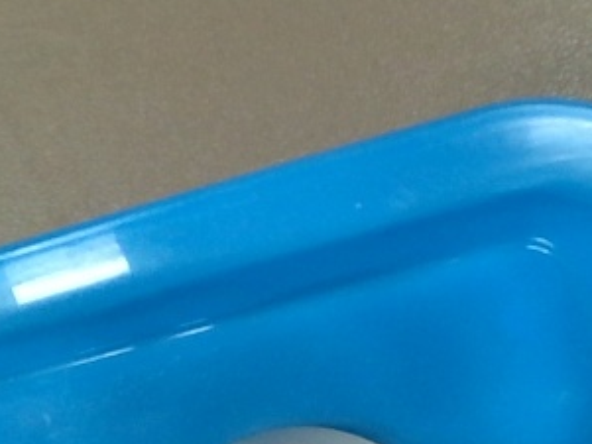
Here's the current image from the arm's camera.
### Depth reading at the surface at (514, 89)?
14.8 centimeters.

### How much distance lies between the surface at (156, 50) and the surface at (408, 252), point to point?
6.5 centimeters.

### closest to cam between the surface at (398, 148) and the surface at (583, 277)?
The surface at (398, 148).

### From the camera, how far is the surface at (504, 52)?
14.8 centimeters.

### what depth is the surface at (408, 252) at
14.2 centimeters.

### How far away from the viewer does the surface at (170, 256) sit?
12.7 centimeters.

